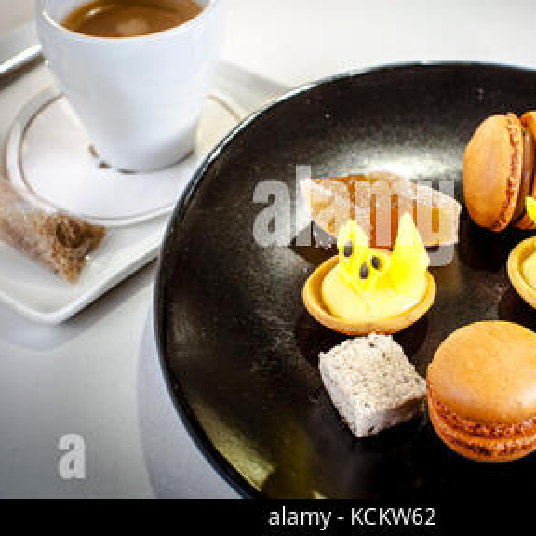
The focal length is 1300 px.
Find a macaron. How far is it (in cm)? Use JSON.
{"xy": [494, 391], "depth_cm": 35.8}
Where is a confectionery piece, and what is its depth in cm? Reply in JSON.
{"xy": [382, 207], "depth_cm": 42.7}
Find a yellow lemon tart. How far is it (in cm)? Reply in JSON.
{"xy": [371, 283], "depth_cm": 39.9}
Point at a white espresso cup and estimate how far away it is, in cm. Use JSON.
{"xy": [134, 67], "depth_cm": 43.3}
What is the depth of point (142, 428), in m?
0.393
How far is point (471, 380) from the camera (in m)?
0.359
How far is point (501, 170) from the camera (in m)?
0.418
